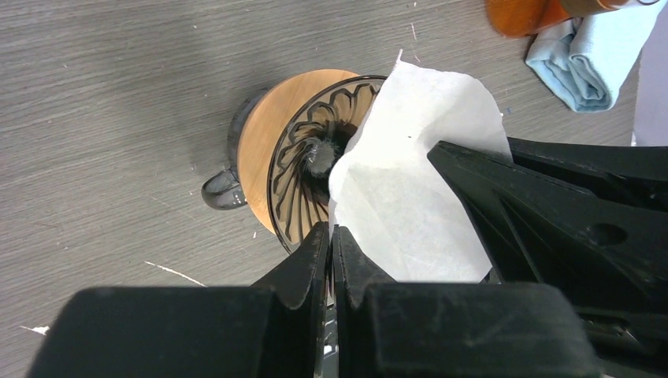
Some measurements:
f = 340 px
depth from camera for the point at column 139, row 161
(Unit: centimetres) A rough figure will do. 28 cm from the camera.
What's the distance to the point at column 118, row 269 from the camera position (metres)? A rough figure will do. About 0.29 m.
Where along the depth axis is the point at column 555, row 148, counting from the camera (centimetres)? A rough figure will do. It's roughly 13 cm from the lens.
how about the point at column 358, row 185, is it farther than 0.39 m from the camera no
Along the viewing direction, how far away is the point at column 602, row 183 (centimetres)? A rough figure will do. Approximately 12 cm.
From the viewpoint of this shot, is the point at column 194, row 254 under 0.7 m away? yes
